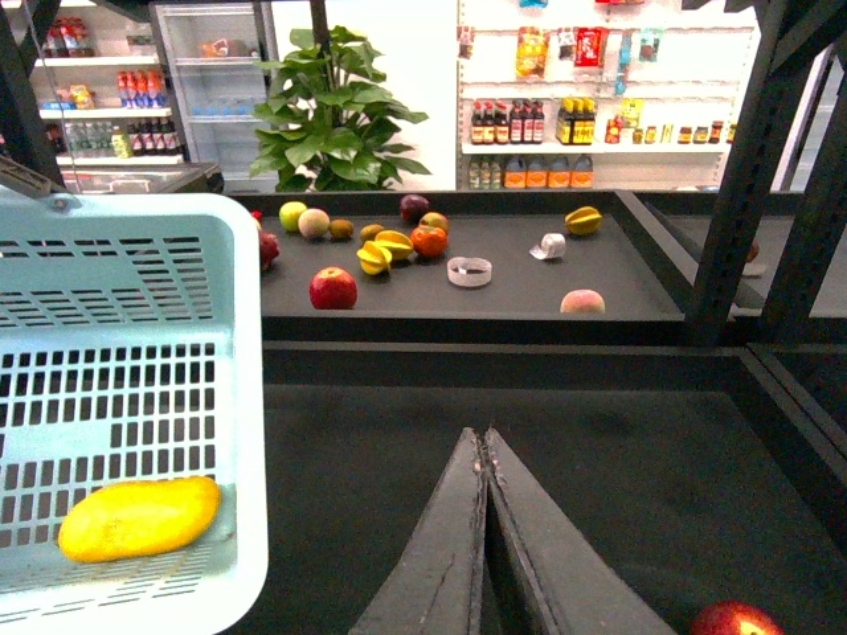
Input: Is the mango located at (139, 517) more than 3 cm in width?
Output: Yes
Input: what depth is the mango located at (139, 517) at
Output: It's about 41.9 cm away.
